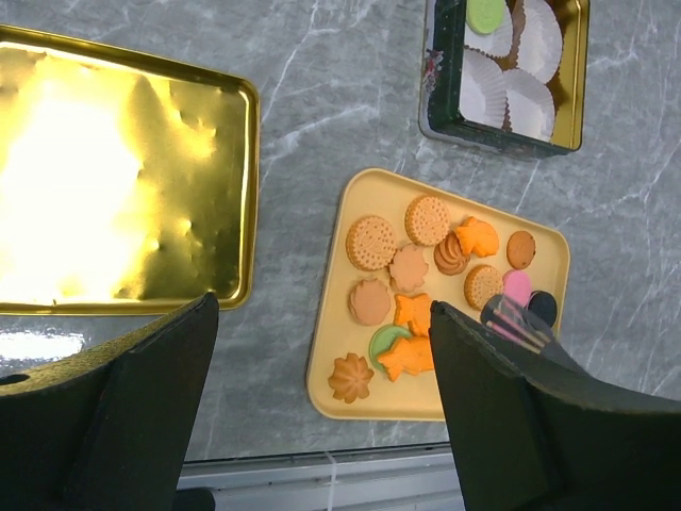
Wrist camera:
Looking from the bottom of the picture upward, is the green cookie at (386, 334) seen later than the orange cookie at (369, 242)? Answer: no
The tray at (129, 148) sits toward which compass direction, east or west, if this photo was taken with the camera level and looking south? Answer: east
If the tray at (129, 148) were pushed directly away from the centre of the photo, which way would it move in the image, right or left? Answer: left
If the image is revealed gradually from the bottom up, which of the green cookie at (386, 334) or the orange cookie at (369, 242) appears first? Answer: the green cookie
